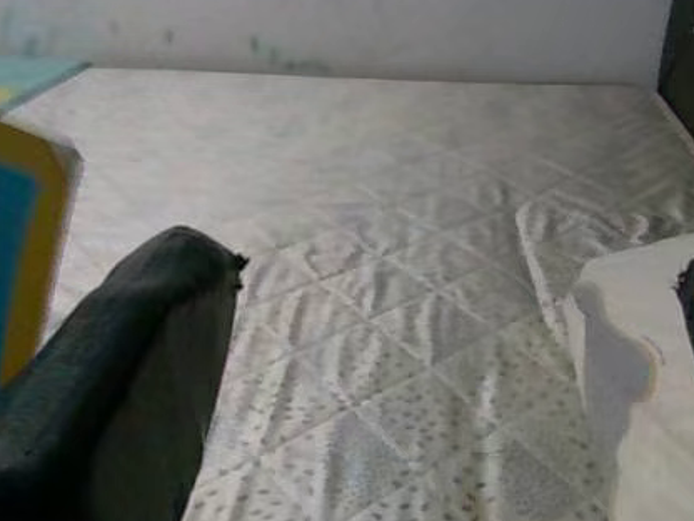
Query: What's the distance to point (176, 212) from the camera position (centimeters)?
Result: 95.2 centimeters
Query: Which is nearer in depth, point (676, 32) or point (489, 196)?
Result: point (489, 196)
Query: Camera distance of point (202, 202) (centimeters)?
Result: 97.2 centimeters
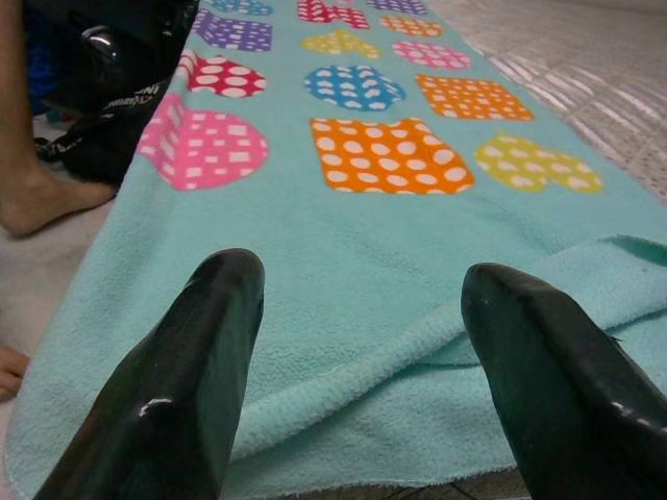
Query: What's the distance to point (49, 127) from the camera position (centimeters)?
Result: 105.5 centimeters
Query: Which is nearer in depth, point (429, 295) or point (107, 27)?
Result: point (429, 295)
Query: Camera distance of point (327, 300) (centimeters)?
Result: 25.6 centimeters
